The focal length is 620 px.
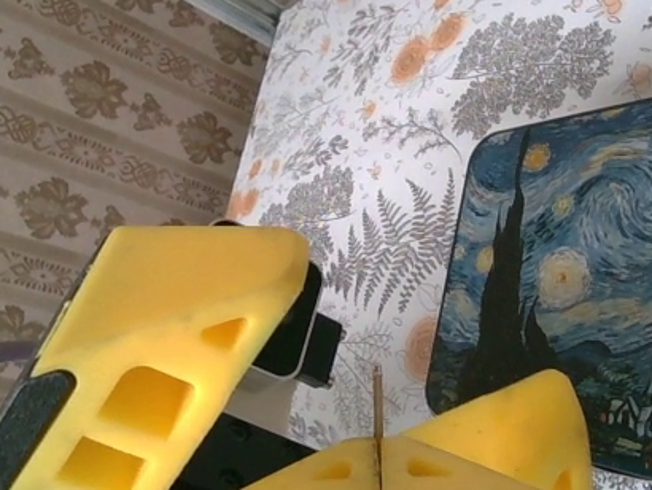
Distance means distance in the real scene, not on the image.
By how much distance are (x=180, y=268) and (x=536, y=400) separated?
0.247ft

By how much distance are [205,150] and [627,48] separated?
21.99 inches

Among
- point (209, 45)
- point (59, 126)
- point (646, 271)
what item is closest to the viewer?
point (646, 271)

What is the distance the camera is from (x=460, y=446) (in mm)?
129

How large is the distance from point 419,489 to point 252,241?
0.146ft

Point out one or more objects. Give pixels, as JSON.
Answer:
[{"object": "key", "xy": [379, 406]}]

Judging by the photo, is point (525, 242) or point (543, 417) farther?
point (525, 242)

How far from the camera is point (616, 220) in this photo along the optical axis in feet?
0.692

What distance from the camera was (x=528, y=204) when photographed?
24.5cm

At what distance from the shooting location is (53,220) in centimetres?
68.5

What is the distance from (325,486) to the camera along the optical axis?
7.6 centimetres

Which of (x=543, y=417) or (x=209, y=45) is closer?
(x=543, y=417)

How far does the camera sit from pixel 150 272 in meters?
0.096

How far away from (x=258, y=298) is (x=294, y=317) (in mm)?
110

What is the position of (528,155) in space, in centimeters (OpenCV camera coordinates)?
(8.5, -3.8, 25.3)

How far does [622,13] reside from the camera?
1.078 ft

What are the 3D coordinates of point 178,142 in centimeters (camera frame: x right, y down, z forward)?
(-17.7, -12.4, 76.4)

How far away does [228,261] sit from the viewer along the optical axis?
9.5cm
